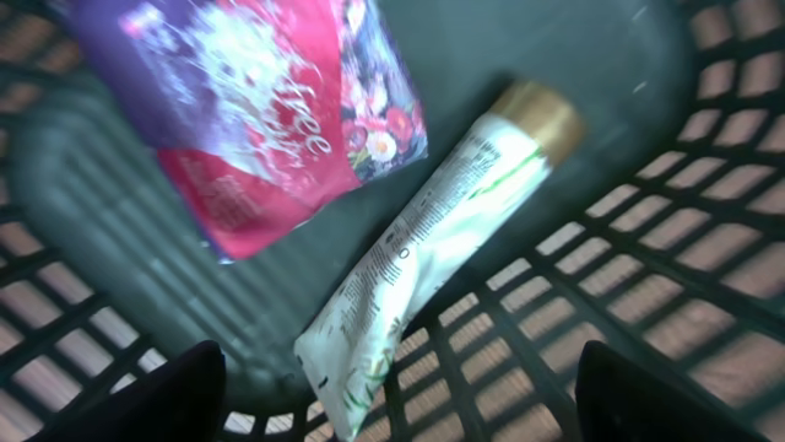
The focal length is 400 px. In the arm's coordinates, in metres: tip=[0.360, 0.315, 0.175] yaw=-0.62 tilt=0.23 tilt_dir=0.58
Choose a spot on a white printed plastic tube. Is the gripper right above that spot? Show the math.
White printed plastic tube: pixel (494, 170)
Going straight down, the gripper lands at: (370, 218)
Offset right in the image ≈ 0.061 m
Offset up in the image ≈ 0.035 m
Image right, in the arm's axes = (cos(yaw), sin(yaw)) = (cos(-0.62), sin(-0.62)) = (0.814, -0.581)
Image up, in the arm's axes = (-sin(yaw), cos(yaw)) = (0.581, 0.814)
Move = offset right · image right + offset up · image up = 0.061 · (0.814, -0.581) + 0.035 · (0.581, 0.814) = (0.070, -0.007) m
New position = tip + move = (0.360, 0.315) + (0.070, -0.007) = (0.430, 0.308) m
Length of the move = √(0.070² + (-0.007)²) = 0.070 m
Lined up (within 0.02 m)? 0.070 ≥ 0.02, so no
